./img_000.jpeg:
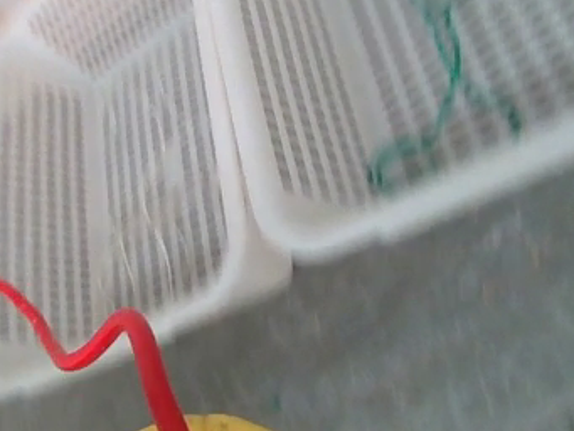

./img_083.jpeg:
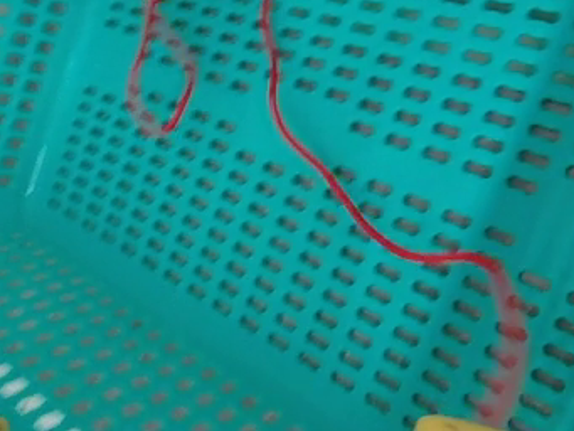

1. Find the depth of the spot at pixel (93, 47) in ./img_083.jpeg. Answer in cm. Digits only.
33.4
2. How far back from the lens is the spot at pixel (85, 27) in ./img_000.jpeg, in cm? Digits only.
59.0
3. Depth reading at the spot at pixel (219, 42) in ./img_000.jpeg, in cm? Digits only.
38.7
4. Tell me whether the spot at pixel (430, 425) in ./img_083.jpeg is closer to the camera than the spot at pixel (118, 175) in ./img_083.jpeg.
yes
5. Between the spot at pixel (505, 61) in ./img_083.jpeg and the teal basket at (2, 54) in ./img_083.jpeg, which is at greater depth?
teal basket at (2, 54) in ./img_083.jpeg
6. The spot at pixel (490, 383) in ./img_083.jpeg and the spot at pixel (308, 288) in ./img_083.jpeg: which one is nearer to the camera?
spot at pixel (490, 383) in ./img_083.jpeg
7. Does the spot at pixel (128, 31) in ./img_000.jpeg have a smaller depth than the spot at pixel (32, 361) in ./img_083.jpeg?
no
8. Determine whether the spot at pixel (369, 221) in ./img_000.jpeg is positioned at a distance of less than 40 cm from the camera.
yes
